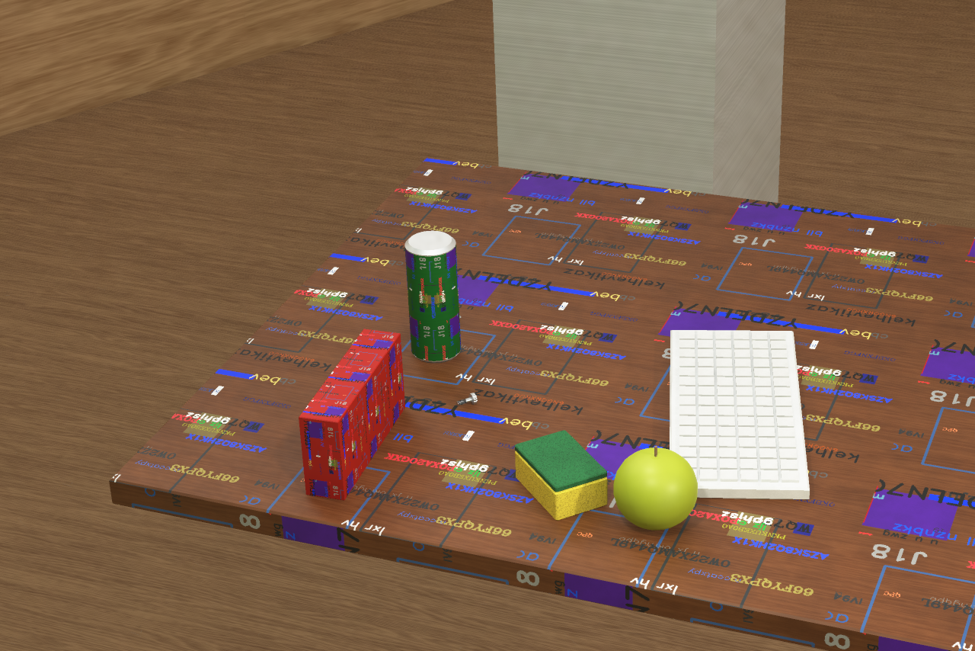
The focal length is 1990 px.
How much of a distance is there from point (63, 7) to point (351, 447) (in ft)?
11.190

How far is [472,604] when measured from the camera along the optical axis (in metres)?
3.276

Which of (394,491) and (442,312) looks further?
(442,312)

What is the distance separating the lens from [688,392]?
6.569 ft

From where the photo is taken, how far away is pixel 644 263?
2.289 m

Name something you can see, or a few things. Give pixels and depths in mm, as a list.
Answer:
- bolt (470, 399): 2025 mm
- keyboard (738, 413): 1965 mm

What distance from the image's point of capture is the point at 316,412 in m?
1.860

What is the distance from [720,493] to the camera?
73.28 inches

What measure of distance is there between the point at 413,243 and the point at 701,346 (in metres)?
0.320

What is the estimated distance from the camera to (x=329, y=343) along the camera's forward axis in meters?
2.152

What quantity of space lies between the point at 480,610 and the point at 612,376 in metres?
1.271

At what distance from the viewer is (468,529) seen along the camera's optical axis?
1.838 meters

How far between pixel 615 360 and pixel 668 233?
1.001ft

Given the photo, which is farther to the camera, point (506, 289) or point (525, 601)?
point (525, 601)

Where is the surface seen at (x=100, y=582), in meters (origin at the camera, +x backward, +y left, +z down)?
(-3.369, 0.654, 0.434)

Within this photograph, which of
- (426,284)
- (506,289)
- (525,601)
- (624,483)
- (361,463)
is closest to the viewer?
(624,483)

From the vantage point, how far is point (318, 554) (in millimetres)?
3416

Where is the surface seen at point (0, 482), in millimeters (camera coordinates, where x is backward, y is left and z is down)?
(-3649, 892, 288)
